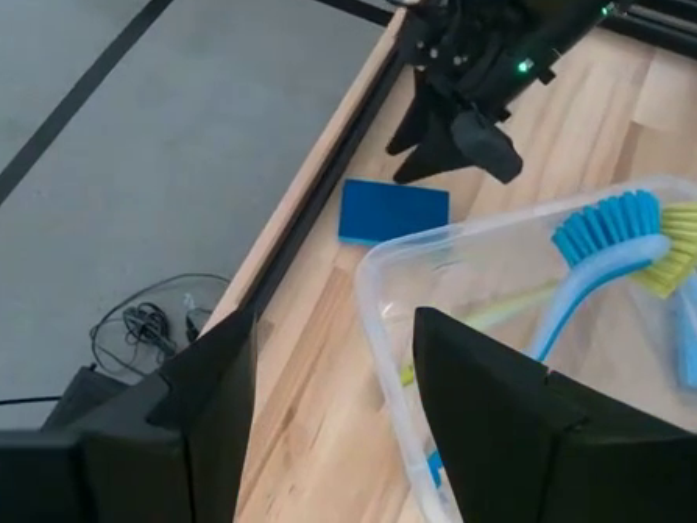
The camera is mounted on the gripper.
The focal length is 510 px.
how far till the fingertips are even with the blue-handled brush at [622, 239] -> 8.1 inches.
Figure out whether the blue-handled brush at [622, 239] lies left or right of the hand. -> I'd say right.
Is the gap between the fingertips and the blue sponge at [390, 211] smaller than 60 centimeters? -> yep
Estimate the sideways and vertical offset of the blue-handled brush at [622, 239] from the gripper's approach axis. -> It's 7.9 inches right and 1.9 inches down.
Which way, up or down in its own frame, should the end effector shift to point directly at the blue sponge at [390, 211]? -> Move the gripper down.
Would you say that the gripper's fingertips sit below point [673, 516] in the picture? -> Nope.
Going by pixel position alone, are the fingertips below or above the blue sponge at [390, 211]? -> The fingertips appear below the blue sponge at [390, 211] in the photo.
